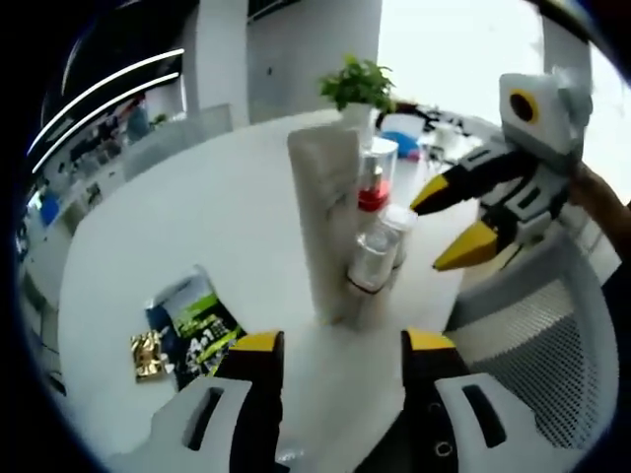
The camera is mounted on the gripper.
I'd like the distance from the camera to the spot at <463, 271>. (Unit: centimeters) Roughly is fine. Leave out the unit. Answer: 27
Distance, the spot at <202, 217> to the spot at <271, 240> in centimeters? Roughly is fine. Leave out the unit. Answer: 17
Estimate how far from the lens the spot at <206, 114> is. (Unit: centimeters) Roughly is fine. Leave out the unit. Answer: 132
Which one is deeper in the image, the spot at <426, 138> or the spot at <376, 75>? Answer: spot at <426, 138>
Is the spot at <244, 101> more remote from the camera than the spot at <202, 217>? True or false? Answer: true
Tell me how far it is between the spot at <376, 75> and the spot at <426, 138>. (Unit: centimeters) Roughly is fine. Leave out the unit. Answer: 37
